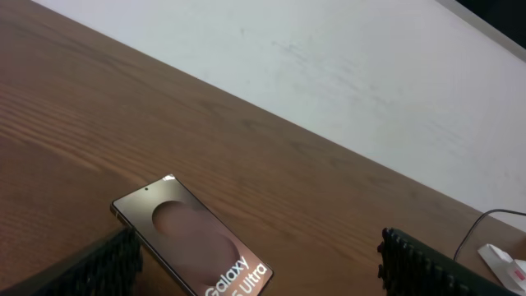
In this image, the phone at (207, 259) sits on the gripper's left.
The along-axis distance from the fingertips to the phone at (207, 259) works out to 11 centimetres.
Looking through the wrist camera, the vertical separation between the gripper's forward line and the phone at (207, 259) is 13 centimetres down.
